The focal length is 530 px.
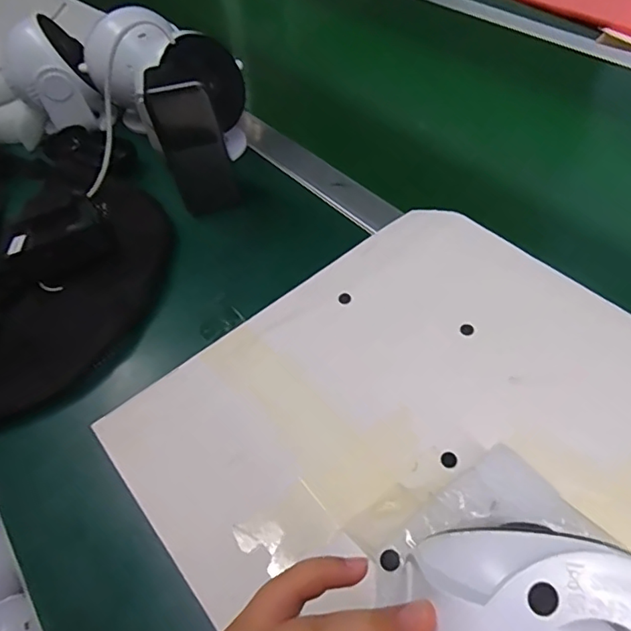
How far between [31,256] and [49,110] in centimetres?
24.6

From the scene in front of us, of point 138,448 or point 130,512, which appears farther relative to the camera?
point 138,448

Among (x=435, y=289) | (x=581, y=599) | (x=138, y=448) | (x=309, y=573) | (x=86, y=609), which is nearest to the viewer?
(x=581, y=599)

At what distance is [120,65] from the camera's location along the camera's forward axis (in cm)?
57.2

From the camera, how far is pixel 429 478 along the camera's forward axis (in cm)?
33.1

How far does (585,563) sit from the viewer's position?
172 mm

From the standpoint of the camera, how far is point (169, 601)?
0.311m

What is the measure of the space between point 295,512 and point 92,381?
0.197m

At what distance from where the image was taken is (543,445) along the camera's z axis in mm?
337

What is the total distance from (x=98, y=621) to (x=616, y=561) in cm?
27.1

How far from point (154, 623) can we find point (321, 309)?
23.4cm

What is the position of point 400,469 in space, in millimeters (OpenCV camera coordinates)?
(55, 97, 340)

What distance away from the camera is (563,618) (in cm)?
17.0

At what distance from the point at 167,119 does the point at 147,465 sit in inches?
11.09

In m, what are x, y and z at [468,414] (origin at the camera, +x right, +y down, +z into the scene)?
(0.105, 0.067, 0.360)

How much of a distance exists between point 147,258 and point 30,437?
0.172m

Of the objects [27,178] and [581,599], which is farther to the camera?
[27,178]

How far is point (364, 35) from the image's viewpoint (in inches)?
73.36

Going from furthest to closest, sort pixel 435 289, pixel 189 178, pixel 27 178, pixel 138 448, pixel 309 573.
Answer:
1. pixel 27 178
2. pixel 189 178
3. pixel 435 289
4. pixel 138 448
5. pixel 309 573

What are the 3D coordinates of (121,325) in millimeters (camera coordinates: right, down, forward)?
(-157, 7, 452)

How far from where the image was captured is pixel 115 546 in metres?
0.335

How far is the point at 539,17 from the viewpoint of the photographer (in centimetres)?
71.3
